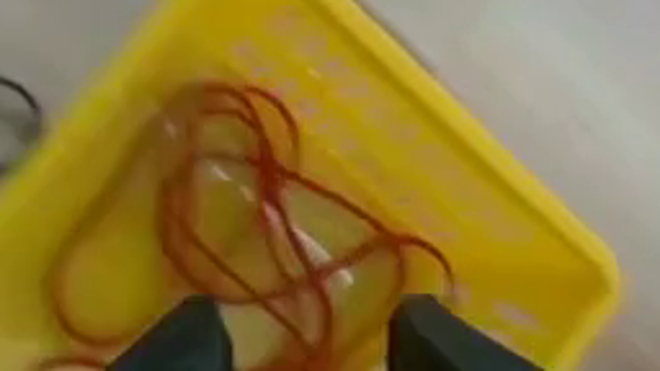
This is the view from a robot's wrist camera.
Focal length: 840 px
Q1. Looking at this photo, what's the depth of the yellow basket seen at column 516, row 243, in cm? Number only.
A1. 19.2

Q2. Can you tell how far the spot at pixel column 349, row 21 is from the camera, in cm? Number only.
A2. 15.9

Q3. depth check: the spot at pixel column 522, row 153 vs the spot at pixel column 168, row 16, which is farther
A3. spot at pixel column 522, row 153

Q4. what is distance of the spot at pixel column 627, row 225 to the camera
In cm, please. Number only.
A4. 25.4

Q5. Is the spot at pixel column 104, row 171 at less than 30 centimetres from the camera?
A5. yes

